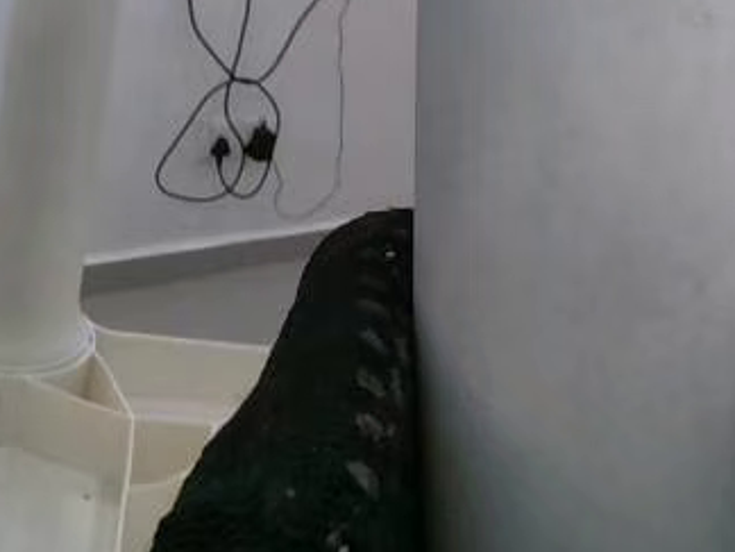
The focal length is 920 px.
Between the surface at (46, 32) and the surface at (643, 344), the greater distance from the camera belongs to the surface at (46, 32).
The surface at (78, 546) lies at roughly 14.3 inches from the camera.
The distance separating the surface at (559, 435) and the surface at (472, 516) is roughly 0.4 inches.
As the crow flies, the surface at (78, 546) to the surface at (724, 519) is 13.2 inches.
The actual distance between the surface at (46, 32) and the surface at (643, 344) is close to 13.6 inches.
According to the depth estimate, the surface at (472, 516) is 2.9 inches from the camera.
